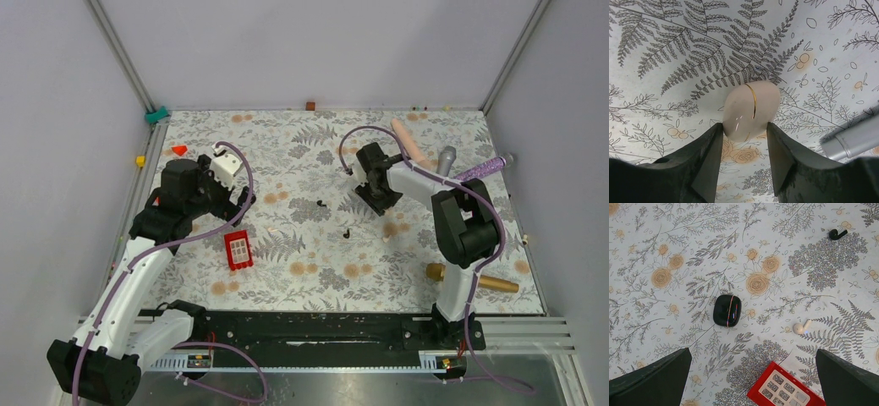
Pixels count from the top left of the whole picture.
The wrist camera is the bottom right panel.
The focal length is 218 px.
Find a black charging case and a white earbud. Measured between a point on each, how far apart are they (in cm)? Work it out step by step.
Black charging case: at (727, 309), depth ≈ 35.0 cm
White earbud: at (801, 327), depth ≈ 34.1 cm
Gap in the image plane ≈ 12.1 cm
Depth gap = 35.0 − 34.1 = 0.9 cm
Straight-line distance = √(gap in the image plane² + depth gap²) = √(12.1² + 0.9²) = 12.1 cm
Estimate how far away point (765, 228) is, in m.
0.39
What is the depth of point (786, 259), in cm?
37.1
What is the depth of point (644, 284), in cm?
40.6
